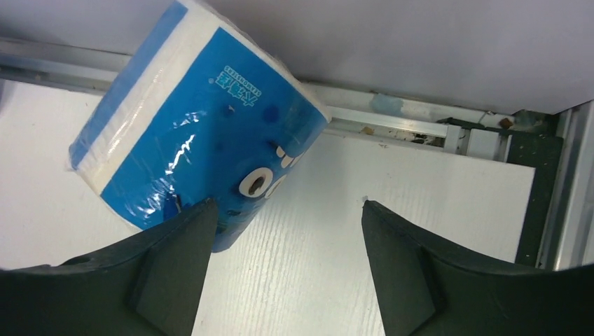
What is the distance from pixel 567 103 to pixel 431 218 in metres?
0.133

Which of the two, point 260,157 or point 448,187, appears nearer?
point 260,157

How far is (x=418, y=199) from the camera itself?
23.3cm

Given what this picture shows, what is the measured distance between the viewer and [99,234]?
258 mm

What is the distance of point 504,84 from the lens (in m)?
0.215

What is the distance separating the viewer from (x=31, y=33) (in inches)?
10.85

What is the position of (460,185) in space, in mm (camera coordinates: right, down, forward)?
(126, 13, 229)

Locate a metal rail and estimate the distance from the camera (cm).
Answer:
[392,122], 24.9 cm

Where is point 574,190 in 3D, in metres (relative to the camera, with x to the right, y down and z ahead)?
(0.208, 0.017, 0.224)

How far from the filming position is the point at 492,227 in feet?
0.745

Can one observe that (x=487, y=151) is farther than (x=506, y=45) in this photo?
Yes

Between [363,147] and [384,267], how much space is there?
0.133 metres

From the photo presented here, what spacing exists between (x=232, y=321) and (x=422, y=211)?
177 mm

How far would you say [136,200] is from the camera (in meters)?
0.139

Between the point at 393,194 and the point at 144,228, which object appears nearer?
the point at 144,228

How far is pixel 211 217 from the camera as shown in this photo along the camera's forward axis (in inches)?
5.53

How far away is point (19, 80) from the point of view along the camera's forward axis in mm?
265

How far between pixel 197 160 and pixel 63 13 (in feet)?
0.642
